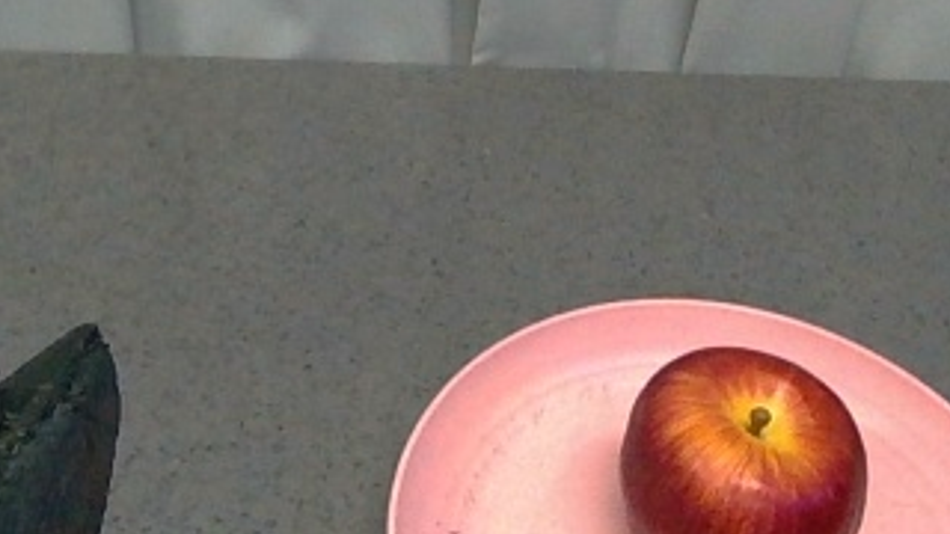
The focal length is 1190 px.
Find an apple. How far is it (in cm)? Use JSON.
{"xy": [740, 455], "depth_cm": 36.3}
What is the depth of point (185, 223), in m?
0.56
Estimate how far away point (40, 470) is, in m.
0.08
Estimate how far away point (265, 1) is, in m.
0.69
